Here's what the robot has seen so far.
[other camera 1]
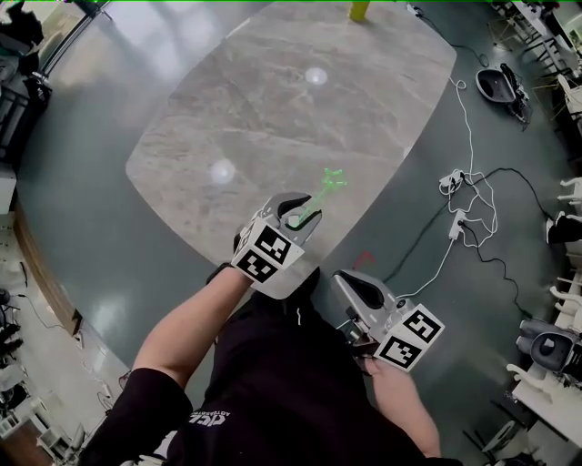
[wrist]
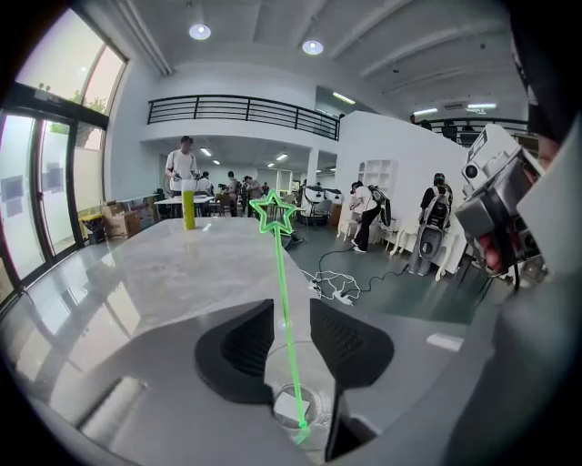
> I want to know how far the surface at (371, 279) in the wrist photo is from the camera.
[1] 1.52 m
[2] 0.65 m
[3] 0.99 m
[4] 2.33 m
1
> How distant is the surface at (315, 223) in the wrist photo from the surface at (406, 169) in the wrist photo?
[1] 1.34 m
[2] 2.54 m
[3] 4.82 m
2
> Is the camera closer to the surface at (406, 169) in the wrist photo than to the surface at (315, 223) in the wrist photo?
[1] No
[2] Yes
2
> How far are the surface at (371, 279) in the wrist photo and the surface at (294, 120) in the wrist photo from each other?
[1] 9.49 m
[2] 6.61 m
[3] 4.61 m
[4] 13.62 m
3
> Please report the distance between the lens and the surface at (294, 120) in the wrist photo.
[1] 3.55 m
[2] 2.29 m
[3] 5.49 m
1
